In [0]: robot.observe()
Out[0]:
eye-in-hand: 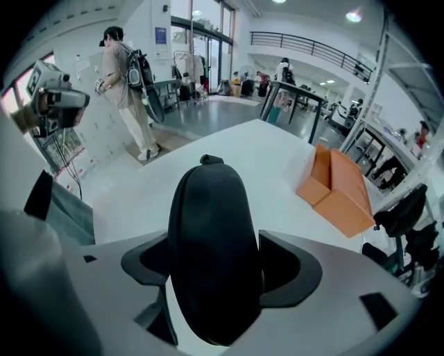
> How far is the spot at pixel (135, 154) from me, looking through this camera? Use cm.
147 cm.
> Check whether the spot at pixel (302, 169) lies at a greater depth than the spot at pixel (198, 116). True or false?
False.
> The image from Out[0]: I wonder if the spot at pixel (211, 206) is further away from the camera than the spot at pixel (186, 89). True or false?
False.
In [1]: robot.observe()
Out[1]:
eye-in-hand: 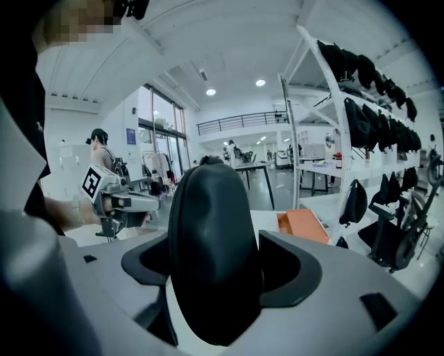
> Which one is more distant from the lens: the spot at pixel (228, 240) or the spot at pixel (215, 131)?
The spot at pixel (215, 131).
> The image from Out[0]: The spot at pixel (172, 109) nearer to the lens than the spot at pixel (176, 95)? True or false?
False.
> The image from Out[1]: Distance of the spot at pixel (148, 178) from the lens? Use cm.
211 cm.
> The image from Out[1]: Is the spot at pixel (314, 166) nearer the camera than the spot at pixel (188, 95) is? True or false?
True.
